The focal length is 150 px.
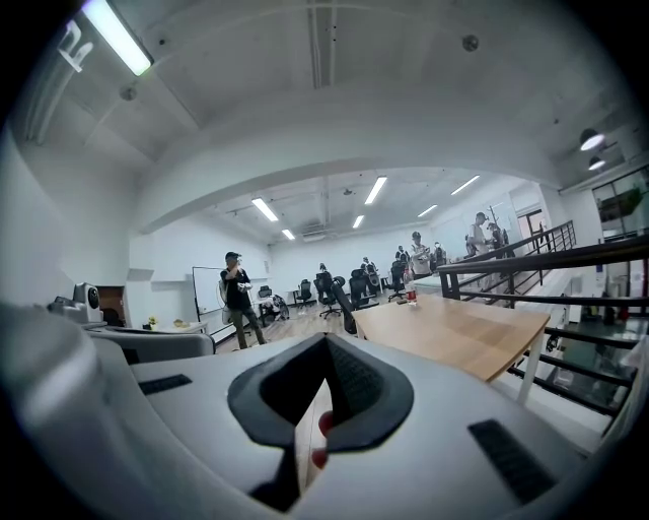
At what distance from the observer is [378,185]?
3.108 metres

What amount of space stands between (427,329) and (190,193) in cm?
239.7

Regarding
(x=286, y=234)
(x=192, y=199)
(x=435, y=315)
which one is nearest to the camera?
(x=435, y=315)

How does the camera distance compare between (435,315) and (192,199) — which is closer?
(435,315)

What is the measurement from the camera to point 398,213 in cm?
532.7

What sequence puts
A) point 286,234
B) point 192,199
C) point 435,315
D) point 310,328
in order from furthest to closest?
point 286,234
point 310,328
point 192,199
point 435,315

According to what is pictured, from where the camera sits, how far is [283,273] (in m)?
5.601

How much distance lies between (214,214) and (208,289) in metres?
1.998

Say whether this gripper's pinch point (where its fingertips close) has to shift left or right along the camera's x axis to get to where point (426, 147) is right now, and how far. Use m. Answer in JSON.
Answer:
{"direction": "right", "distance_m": 1.099}

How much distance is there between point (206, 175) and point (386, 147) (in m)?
1.924

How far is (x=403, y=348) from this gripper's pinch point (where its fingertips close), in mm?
725

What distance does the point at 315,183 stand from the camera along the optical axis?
3669mm

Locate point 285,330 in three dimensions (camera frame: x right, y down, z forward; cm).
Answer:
(-104.1, 179.0, 351.9)

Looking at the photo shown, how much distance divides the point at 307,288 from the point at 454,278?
5341mm

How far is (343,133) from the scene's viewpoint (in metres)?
1.307

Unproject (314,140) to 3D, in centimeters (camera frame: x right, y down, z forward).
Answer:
(-12.5, -117.0, 130.1)

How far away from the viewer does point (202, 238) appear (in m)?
2.929

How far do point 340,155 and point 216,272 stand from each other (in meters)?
3.307

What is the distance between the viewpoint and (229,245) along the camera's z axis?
3.962 meters

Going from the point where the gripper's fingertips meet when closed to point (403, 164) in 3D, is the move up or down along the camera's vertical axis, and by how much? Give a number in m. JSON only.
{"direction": "up", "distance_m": 1.092}

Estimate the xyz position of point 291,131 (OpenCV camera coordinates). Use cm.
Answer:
(-37.8, -133.5, 131.9)

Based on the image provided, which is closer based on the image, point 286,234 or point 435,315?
point 435,315

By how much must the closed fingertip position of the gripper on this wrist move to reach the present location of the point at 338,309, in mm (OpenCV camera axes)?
(326, 1458, 4300)

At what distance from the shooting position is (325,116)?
1.334m

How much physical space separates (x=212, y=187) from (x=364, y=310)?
197.5cm

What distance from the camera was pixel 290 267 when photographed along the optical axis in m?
5.602

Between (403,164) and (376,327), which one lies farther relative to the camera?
(403,164)
